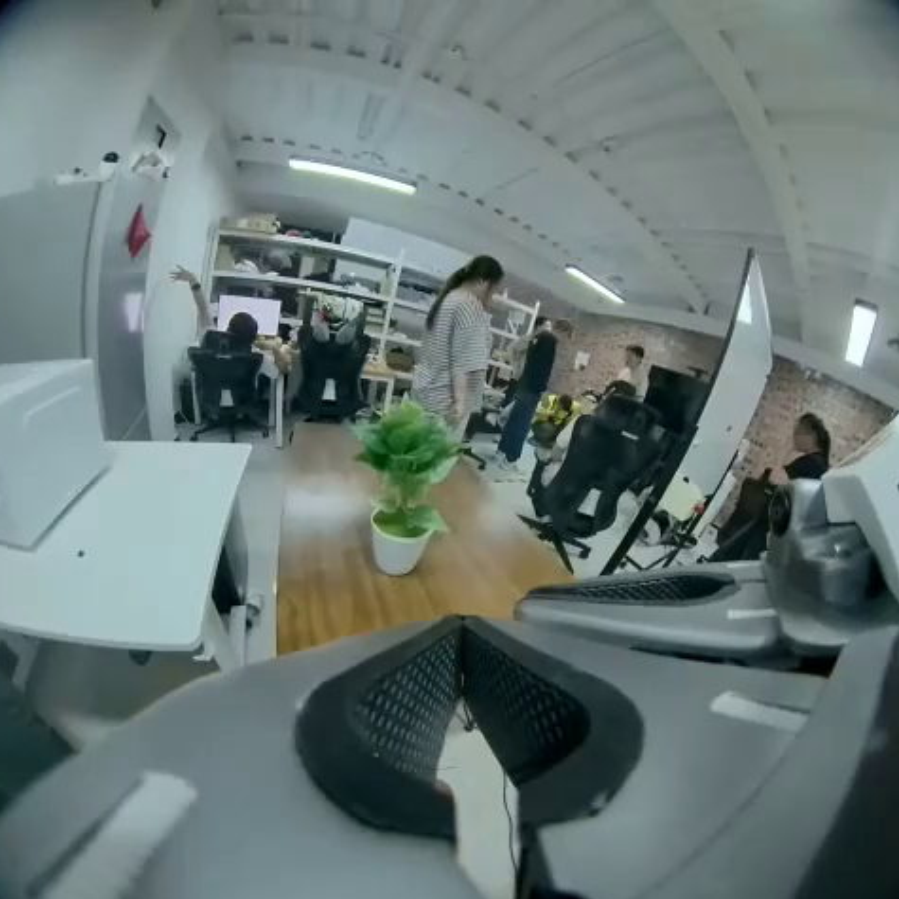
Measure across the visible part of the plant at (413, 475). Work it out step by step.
Real size ≈ 19.7 cm
Edges: (394, 407), (430, 531)
Size in the image = sqrt((430 - 394)^2 + (531 - 407)^2) = 129 px
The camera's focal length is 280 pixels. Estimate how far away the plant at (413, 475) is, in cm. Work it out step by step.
Depth = focal length * real size / size in the image = 280 * 19.7 / 129 = 42.8 cm
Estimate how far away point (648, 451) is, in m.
1.406
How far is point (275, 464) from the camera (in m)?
2.076
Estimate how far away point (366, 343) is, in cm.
196.6
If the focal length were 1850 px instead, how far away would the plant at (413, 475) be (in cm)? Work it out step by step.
Depth = focal length * real size / size in the image = 1850 * 19.7 / 129 = 282.5 cm
